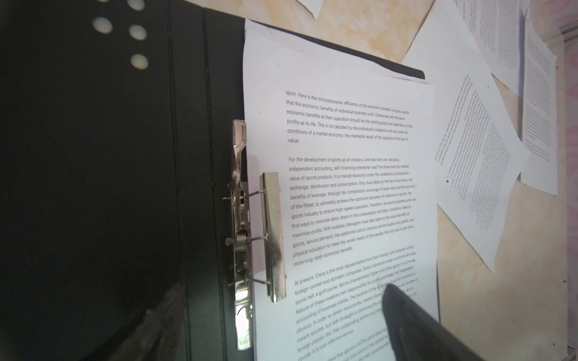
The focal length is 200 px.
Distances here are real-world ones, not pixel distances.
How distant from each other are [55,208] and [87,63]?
0.216 ft

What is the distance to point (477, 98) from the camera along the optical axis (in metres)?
0.285

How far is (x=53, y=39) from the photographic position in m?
0.092

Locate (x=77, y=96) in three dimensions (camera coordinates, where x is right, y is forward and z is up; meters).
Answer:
(-0.097, 0.095, 0.037)

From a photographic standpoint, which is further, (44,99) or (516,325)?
(516,325)

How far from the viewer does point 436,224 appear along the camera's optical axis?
22.7 centimetres

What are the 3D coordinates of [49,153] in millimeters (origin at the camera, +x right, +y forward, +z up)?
(-105, 91, 11)

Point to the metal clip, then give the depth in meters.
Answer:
[272,237], 0.115 meters

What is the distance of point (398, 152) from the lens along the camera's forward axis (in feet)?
0.658

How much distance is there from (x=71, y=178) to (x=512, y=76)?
1.890 feet

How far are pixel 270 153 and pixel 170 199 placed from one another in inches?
2.60

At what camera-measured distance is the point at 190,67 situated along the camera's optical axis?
0.386 feet

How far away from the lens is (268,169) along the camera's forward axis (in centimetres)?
13.7

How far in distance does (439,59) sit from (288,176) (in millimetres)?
250

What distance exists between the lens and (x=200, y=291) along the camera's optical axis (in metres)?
0.117

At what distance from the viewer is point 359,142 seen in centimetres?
17.8

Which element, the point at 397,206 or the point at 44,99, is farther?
the point at 397,206
